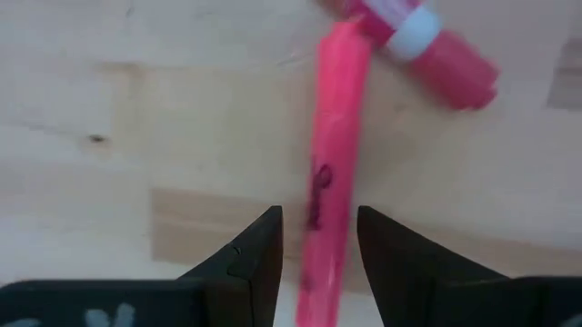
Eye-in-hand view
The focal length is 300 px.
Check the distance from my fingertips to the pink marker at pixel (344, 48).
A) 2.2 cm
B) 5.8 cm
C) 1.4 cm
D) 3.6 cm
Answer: B
